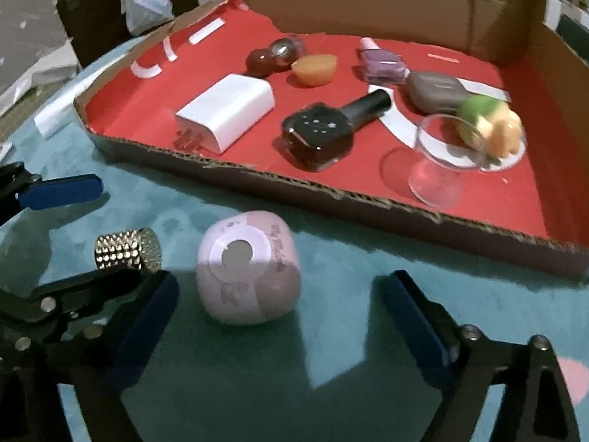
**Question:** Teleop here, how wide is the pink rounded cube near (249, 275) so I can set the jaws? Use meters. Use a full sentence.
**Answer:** A gripper closing on the pink rounded cube near (249, 275) needs an opening of about 0.043 m.

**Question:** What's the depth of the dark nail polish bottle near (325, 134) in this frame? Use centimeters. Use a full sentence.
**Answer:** The dark nail polish bottle near (325, 134) lies at roughly 15.2 cm from the camera.

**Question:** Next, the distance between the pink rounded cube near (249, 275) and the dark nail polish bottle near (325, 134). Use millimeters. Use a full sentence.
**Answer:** The real-world distance between the pink rounded cube near (249, 275) and the dark nail polish bottle near (325, 134) is approximately 87 mm.

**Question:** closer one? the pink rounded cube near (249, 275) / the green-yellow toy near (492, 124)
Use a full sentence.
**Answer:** In this photo, of the pink rounded cube near (249, 275) and the green-yellow toy near (492, 124), the one closer to the camera is the pink rounded cube.

